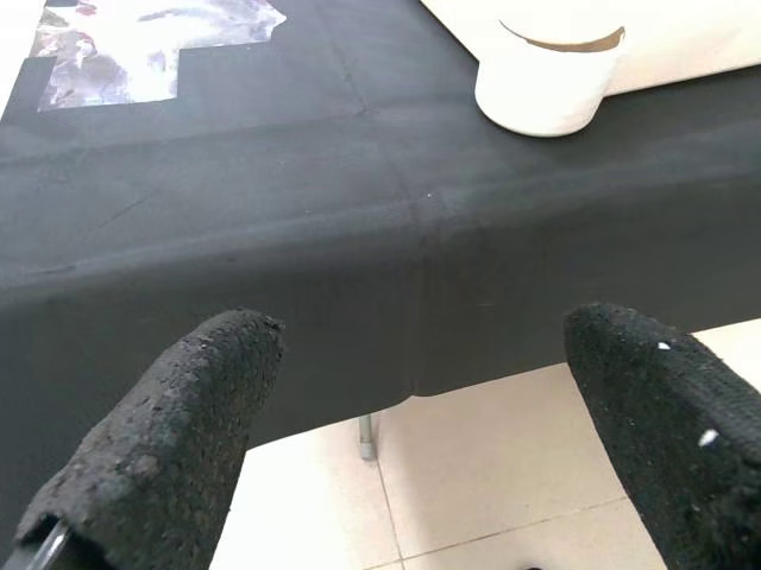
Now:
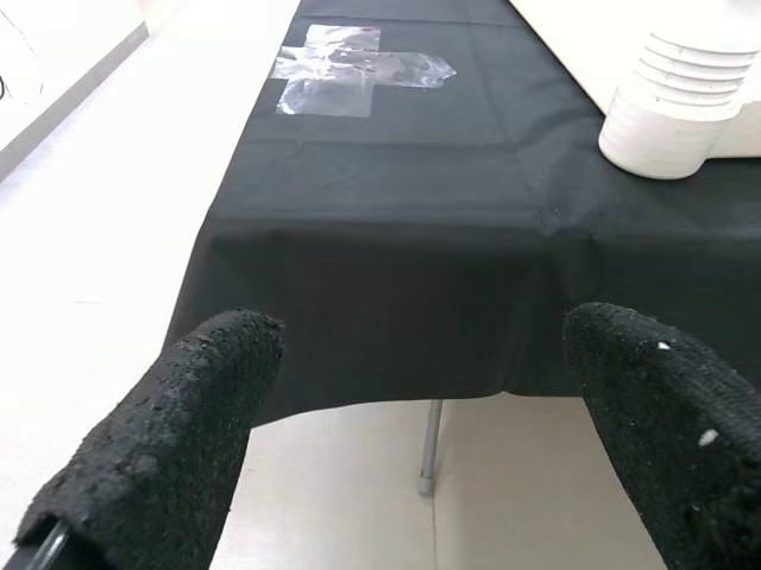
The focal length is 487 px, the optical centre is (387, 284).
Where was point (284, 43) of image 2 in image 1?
[48, 3]
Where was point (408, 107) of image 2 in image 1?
[229, 76]
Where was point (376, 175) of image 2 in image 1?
[194, 187]
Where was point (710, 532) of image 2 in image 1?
on the gripper
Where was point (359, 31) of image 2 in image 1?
out of view
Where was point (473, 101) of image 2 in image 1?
[312, 54]
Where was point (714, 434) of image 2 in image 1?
on the gripper
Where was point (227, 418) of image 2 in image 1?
on the gripper
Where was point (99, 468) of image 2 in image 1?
on the gripper
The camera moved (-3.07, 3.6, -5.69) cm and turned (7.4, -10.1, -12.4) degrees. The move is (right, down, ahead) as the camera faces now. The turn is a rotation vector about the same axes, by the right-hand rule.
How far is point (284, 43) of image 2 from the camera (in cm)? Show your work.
Same point in image 1: (48, 3)
Lens distortion: small
Corrected for the turn = (48, 3) rotated by (-7.4, 10.1, 12.4) degrees = (229, 54)
Parallax in x = 229 - 284 = -55 px
Pixels from centre = 229 - 387 = -158 px
Depth = (focal length * move right - pixels from centre * move ahead) / parallax = (487 * (-3.07) - (-158) * (-5.69)) / (-55) = (-1495.09 - 899.02) / (-55) = -2394.11 / (-55) = 43.5 cm
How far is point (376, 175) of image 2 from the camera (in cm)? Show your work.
Same point in image 1: (194, 187)
Lens distortion: small
Corrected for the turn = (194, 187) rotated by (-7.4, 10.1, 12.4) degrees = (307, 226)
Parallax in x = 307 - 376 = -69 px
Pixels from centre = 307 - 387 = -80 px
Depth = (focal length * move right - pixels from centre * move ahead) / parallax = (487 * (-3.07) - (-80) * (-5.69)) / (-69) = (-1495.09 - 455.2) / (-69) = -1950.29 / (-69) = 28.3 cm
